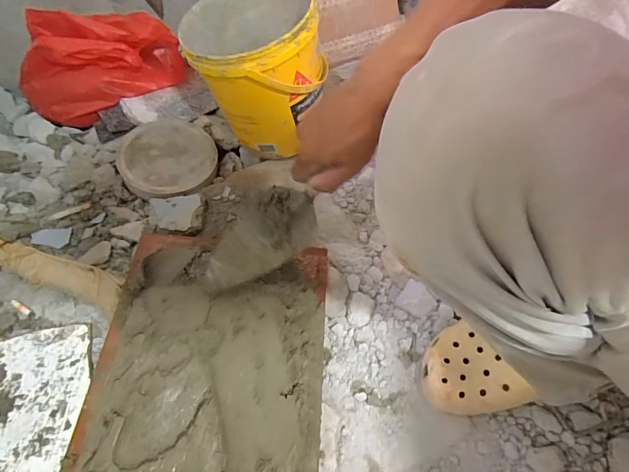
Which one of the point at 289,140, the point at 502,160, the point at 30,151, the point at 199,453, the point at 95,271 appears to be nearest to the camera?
the point at 502,160

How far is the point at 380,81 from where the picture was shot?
35.1 cm

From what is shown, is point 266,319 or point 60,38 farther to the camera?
point 60,38

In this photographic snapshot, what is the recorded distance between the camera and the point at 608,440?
0.438m

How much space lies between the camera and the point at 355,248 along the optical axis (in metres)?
0.582

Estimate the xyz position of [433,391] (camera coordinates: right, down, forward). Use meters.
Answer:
(0.136, 0.177, 0.450)

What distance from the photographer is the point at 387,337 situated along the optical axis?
1.684ft

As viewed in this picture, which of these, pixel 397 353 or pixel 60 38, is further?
pixel 60 38

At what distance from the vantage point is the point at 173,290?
499 mm

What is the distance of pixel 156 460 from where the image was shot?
1.284ft

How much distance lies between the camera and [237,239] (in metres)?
0.489

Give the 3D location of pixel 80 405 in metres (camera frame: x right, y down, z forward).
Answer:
(-0.250, 0.181, 0.432)

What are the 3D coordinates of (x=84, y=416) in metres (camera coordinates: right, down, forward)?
(-0.239, 0.188, 0.419)

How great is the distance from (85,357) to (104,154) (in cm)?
39.0

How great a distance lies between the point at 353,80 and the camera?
0.364 meters

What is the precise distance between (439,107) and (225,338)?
38.7 centimetres

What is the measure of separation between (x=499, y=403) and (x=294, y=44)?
49.1 cm

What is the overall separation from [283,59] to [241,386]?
40.1 centimetres

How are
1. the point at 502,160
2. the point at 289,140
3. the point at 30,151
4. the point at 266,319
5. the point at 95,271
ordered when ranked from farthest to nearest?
the point at 30,151, the point at 289,140, the point at 95,271, the point at 266,319, the point at 502,160

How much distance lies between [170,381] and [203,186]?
1.057 feet

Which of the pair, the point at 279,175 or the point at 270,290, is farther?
the point at 279,175

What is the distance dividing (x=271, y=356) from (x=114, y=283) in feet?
0.740

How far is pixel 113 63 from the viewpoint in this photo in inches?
28.26
